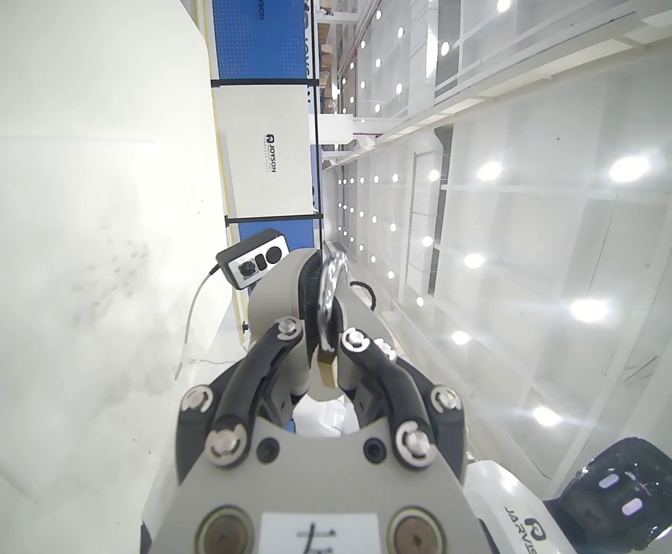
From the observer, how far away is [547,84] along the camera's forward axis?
4032 millimetres

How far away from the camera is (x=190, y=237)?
40.6 centimetres

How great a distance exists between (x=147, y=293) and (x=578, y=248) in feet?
19.381

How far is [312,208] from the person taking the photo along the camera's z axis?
293.7 cm

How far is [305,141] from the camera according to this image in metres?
2.643

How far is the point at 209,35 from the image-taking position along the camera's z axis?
7.248 feet

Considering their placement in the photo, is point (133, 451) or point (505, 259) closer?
point (133, 451)

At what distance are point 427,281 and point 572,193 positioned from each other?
4803 mm

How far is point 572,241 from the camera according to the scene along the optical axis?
13.505 feet

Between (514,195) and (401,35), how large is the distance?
606.7 centimetres

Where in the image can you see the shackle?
(331, 293)

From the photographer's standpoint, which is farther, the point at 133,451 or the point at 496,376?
the point at 496,376

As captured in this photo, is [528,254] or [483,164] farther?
[483,164]

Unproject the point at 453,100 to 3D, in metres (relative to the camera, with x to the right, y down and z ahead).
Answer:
(2.894, -4.011, 5.483)

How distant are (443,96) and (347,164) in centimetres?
552.4

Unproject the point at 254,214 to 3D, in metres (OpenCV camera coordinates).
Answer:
(-0.839, -0.735, 2.923)

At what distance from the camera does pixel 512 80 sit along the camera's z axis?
4.166 m

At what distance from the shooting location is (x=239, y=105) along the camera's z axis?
2.468 metres
